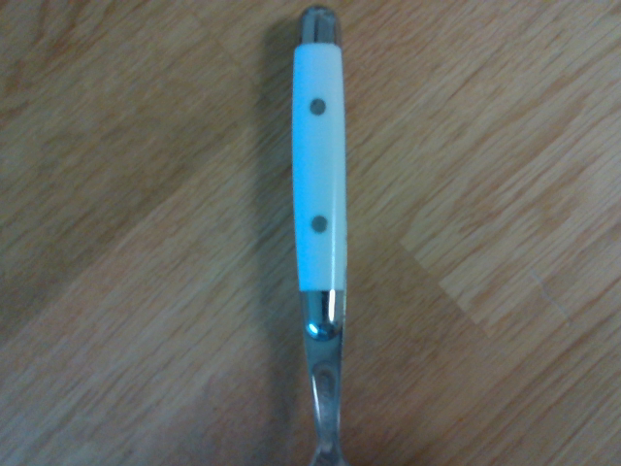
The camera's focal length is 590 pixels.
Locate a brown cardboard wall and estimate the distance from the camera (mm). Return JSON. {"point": null, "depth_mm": null}
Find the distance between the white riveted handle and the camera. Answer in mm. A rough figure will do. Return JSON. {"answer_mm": 176}
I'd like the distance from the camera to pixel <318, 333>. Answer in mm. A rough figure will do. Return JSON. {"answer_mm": 172}
